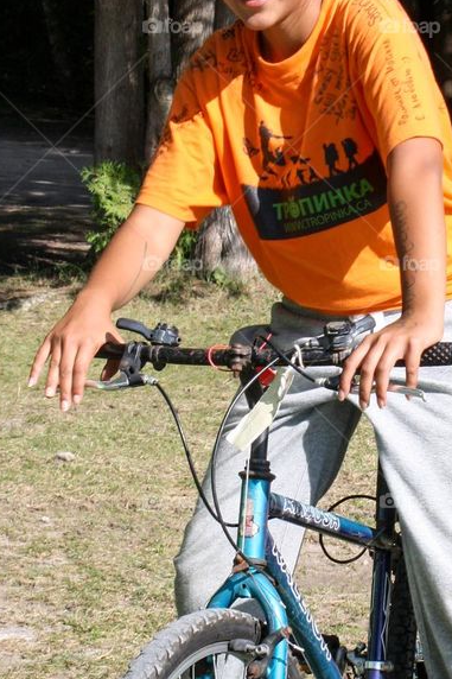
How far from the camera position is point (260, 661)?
282 cm

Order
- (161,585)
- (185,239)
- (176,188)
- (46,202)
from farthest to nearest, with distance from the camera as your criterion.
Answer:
(46,202)
(185,239)
(161,585)
(176,188)

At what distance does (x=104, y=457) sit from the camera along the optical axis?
7212 mm

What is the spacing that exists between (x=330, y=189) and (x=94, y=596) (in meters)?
2.70

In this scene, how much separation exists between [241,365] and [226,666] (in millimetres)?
542

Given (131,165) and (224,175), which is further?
(131,165)

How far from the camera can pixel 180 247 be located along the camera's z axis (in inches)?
435

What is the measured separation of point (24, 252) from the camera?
1314cm

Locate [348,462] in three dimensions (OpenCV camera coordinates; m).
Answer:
(0.52, 0.52, 7.23)

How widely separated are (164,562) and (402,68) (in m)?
3.23

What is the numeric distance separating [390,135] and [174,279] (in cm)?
814

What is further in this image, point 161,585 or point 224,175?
point 161,585

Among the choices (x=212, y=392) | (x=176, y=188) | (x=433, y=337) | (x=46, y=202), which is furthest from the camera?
(x=46, y=202)

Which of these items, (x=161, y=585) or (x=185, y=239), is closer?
(x=161, y=585)

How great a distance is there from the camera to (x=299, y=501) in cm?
314

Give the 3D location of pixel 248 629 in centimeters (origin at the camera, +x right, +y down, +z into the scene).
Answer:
(4, 48, 282)

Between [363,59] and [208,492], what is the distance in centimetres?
95

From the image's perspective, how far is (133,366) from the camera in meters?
2.65

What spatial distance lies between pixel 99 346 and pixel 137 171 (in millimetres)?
8556

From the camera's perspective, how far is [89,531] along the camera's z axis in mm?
6181

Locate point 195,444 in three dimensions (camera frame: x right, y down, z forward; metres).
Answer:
(-0.14, 0.46, 7.52)

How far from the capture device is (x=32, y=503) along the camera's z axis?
257 inches

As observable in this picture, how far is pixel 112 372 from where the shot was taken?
275 centimetres
